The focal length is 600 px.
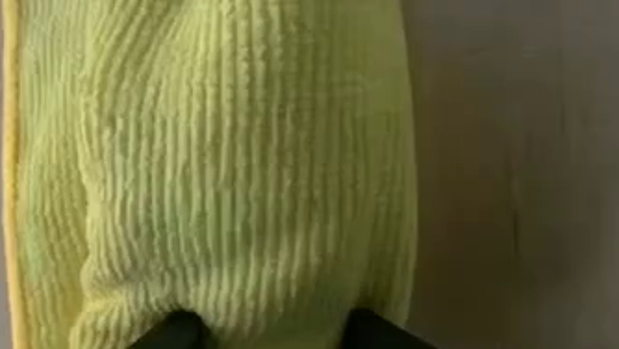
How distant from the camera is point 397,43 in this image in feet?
0.316

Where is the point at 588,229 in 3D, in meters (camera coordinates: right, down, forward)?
(0.041, 0.008, 0.095)

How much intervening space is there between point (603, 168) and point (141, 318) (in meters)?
0.074

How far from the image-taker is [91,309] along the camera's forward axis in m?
0.099

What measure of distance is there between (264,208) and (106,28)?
3.9 centimetres

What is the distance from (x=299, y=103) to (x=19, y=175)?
58 mm

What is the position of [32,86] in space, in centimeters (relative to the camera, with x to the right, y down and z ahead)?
(-5.2, -1.7, 10.9)

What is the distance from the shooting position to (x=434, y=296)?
10.1cm

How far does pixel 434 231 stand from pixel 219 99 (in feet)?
0.133

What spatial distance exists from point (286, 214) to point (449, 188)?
0.027m

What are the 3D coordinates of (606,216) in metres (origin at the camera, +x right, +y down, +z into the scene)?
(0.043, 0.006, 0.094)

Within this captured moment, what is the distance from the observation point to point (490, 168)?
0.318 feet

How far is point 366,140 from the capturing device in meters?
0.093

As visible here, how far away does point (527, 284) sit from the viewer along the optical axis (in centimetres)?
9.7

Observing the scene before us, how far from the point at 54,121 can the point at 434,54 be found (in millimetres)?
66

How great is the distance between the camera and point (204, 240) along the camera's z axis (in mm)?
91

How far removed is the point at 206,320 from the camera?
3.62 inches

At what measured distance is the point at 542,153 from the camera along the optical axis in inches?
3.75
